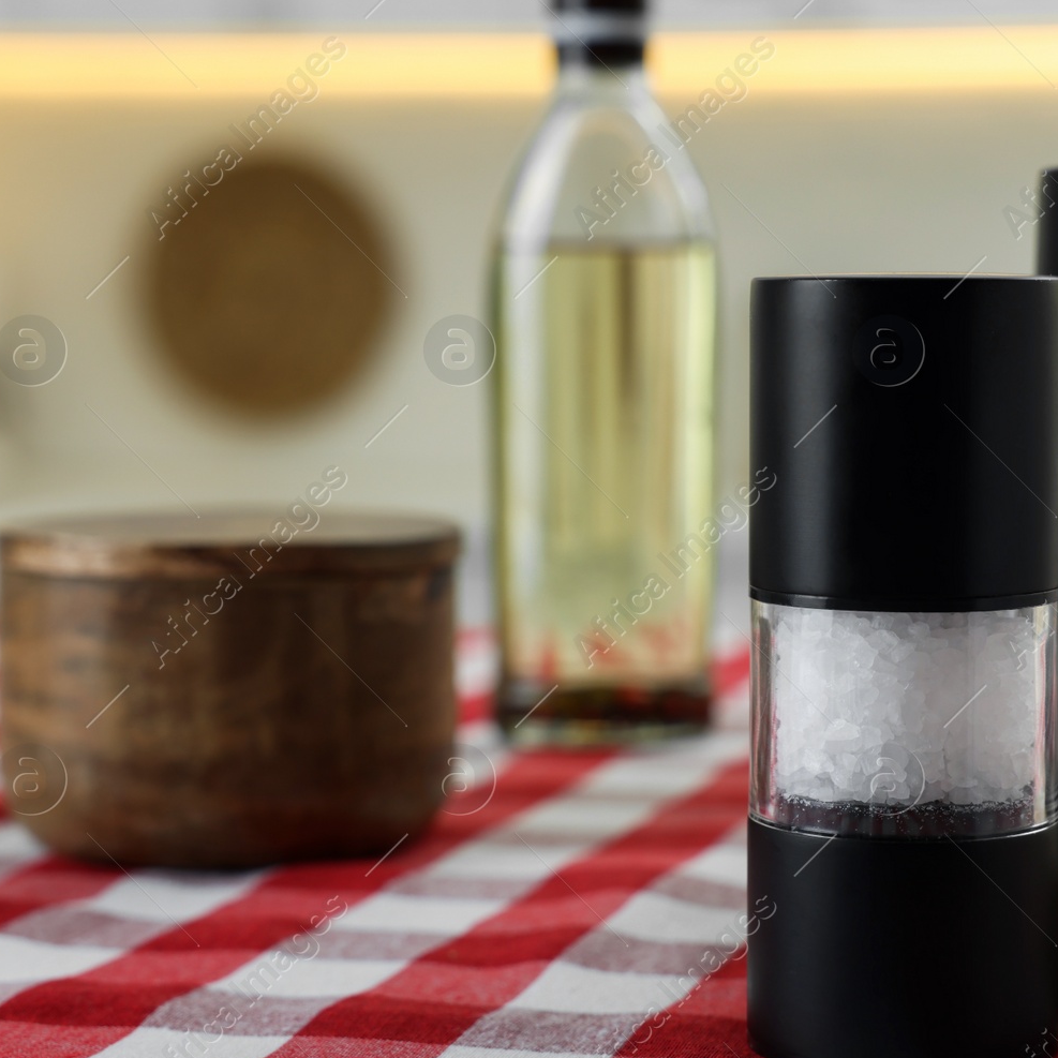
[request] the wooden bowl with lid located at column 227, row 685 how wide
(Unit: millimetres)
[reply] 106 mm
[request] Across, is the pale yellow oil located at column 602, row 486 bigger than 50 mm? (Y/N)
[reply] Y
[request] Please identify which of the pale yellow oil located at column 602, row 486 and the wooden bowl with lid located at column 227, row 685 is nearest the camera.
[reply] the wooden bowl with lid
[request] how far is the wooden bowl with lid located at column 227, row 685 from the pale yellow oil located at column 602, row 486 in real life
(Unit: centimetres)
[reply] 18.9 cm
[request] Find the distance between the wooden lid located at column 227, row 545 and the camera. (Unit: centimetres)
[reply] 63.9 cm
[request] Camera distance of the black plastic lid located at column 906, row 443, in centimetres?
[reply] 49.6 cm
